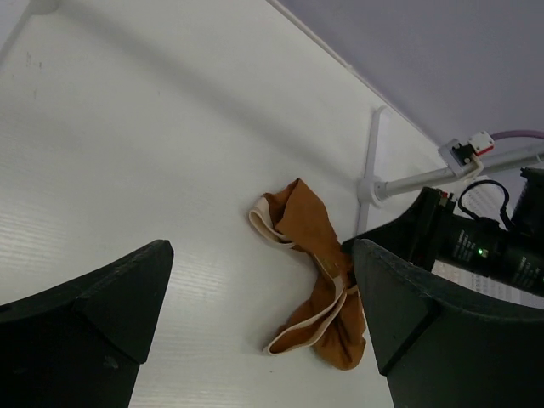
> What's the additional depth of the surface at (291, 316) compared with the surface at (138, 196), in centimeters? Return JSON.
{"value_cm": 9.8}
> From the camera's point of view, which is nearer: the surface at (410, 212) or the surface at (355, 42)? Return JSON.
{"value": "surface at (410, 212)"}
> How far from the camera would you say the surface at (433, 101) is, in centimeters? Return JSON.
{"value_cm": 69.7}
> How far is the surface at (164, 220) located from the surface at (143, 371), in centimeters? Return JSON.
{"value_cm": 15.1}
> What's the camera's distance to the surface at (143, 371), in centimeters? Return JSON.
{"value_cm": 32.0}
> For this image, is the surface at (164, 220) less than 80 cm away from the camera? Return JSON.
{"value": true}
